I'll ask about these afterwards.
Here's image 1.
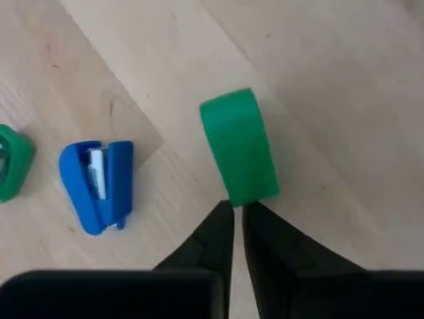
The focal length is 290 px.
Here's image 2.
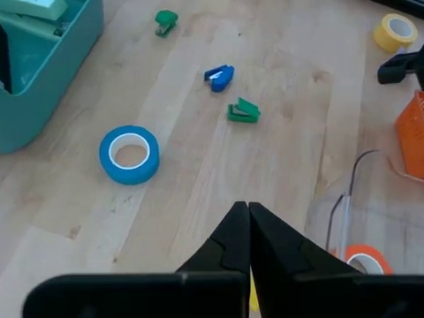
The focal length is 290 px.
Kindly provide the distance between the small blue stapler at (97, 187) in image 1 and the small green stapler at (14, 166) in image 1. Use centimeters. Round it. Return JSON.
{"result_cm": 5}

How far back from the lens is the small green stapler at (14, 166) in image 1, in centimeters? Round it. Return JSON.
{"result_cm": 13}

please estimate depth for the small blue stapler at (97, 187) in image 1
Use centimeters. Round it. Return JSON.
{"result_cm": 12}

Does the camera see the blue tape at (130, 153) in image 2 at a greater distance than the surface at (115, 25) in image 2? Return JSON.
{"result": false}

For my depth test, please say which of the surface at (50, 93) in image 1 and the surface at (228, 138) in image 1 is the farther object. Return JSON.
{"result": "surface at (50, 93) in image 1"}

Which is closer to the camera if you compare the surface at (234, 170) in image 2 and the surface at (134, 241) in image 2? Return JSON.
{"result": "surface at (134, 241) in image 2"}

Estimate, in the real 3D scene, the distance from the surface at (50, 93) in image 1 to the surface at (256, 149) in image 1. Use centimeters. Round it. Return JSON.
{"result_cm": 11}

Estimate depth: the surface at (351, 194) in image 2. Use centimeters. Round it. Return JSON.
{"result_cm": 35}

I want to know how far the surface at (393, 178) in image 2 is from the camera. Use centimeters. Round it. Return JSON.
{"result_cm": 37}

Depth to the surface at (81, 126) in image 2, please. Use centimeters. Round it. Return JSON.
{"result_cm": 34}

